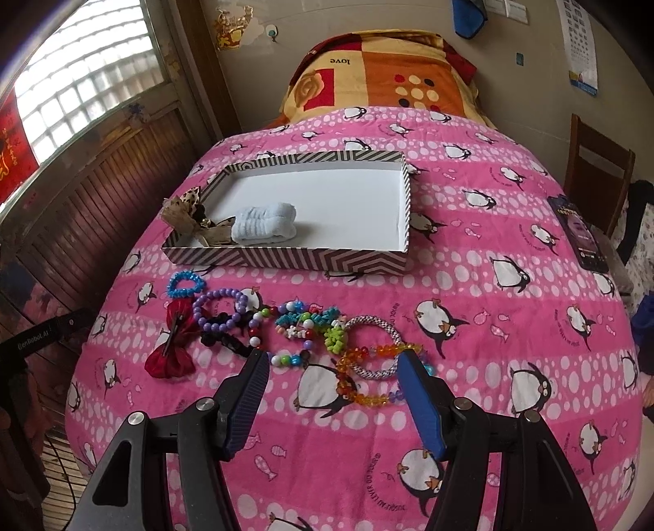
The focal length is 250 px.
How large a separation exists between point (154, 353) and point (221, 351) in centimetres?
8.4

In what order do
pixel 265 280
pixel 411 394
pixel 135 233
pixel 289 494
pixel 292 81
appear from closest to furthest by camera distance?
pixel 411 394, pixel 289 494, pixel 265 280, pixel 135 233, pixel 292 81

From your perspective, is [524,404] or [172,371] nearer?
[524,404]

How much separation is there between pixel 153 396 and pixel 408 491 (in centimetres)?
24.7

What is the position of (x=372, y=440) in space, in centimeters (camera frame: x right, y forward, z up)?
(3.1, 15.8, -11.1)

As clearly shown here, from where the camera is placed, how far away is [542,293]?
198mm

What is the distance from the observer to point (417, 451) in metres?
0.146

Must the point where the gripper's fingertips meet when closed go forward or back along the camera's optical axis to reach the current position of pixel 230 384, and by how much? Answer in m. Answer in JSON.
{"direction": "back", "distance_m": 0.045}

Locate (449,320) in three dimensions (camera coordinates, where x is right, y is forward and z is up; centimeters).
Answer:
(10.5, 20.3, -2.9)

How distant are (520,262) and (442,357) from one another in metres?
0.156

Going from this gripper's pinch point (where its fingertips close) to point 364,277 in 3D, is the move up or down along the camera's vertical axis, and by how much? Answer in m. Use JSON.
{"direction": "up", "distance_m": 0.046}

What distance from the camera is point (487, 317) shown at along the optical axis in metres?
0.197

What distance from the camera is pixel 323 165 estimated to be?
366 mm

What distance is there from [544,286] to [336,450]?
0.262 metres

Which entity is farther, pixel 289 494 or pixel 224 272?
pixel 224 272

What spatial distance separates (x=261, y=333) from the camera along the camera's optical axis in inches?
8.81

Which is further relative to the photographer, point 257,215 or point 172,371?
point 257,215

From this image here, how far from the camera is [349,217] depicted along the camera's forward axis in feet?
0.972

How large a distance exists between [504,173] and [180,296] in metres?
0.499

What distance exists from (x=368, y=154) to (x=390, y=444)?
36.3 cm

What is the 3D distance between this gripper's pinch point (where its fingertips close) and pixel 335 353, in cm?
6.8

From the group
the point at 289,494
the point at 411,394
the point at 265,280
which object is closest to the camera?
the point at 411,394

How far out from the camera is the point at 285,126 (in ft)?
1.629

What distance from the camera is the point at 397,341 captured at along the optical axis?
197 millimetres

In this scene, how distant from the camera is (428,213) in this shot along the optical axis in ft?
0.940

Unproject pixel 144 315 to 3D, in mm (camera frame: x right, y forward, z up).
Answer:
(-236, 259, -35)

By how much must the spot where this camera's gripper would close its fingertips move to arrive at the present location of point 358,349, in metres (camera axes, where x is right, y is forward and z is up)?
(0.022, 0.068, -0.013)
